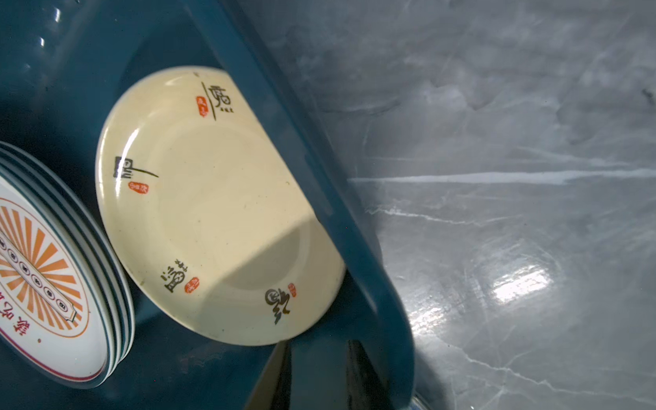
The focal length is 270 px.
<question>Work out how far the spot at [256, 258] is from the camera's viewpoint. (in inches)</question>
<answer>It's about 6.3 inches away.</answer>
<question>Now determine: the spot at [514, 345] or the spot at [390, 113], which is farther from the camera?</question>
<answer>The more distant is the spot at [514, 345].</answer>
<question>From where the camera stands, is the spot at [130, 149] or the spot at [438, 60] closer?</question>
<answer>That's the spot at [438, 60].</answer>
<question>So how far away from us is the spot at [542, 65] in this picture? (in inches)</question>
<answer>It's 4.2 inches away.</answer>
